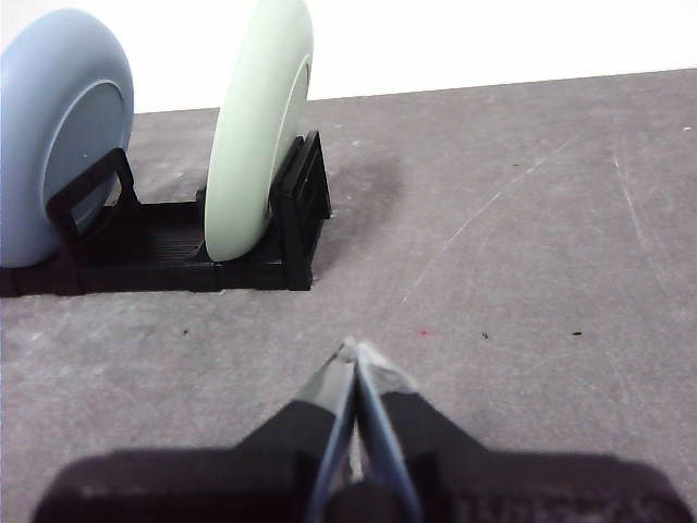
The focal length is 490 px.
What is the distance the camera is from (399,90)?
0.738m

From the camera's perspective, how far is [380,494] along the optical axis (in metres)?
0.093

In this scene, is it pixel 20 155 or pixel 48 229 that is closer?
pixel 20 155

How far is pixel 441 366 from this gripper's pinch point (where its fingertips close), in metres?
0.160

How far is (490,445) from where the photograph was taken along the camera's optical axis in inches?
9.33

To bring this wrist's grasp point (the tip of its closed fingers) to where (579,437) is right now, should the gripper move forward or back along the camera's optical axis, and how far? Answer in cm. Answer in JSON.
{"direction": "forward", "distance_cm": 10.2}

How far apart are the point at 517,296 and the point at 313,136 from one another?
0.666 feet

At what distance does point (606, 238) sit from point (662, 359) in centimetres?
12.2

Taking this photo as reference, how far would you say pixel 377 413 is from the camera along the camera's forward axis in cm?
9.3

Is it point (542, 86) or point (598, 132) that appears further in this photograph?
point (542, 86)

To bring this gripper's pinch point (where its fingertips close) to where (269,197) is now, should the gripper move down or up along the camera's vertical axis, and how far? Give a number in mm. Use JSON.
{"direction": "up", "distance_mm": 67}

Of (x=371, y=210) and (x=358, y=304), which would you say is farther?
(x=371, y=210)

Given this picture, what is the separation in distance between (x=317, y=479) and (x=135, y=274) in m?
0.338

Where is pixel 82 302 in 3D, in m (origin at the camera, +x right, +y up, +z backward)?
(-0.207, -0.032, -0.372)

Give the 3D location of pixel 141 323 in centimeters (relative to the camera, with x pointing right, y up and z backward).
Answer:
(-15.1, -4.4, -34.5)

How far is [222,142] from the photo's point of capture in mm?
265

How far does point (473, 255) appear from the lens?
368 mm

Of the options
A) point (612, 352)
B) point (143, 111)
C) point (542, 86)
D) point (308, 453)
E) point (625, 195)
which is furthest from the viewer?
point (143, 111)

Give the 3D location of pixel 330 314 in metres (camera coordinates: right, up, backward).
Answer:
(-0.018, -0.037, -0.331)

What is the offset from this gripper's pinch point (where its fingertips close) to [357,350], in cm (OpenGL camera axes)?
(0.0, 0.2, 0.5)

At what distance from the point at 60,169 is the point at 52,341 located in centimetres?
12.0

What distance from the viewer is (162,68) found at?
2.487 ft

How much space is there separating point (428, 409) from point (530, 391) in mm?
189

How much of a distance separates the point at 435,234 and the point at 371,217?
0.208ft

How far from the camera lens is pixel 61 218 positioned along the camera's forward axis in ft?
1.164

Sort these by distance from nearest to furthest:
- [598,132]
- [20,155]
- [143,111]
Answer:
[20,155] < [598,132] < [143,111]

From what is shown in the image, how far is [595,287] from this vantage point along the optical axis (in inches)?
12.70
